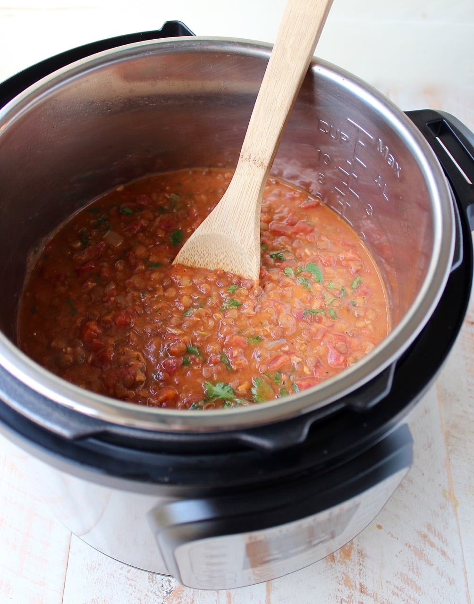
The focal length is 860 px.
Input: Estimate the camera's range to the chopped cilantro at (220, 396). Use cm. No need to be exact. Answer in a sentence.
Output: The scene depth at the chopped cilantro at (220, 396) is 51 cm.
